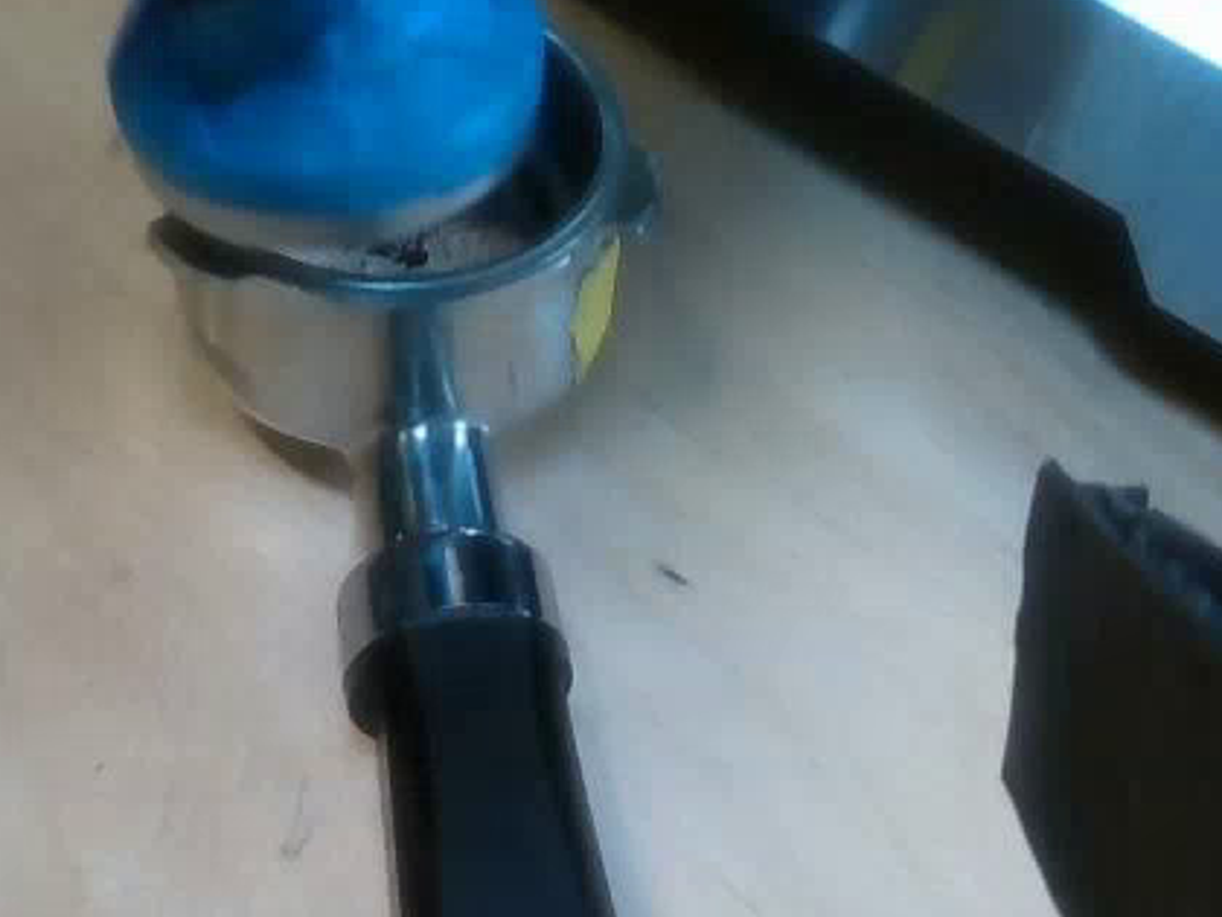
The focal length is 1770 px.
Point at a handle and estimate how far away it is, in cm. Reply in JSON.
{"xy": [458, 697], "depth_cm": 19.3}
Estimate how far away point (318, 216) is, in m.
0.193
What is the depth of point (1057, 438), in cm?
25.4
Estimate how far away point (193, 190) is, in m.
0.193
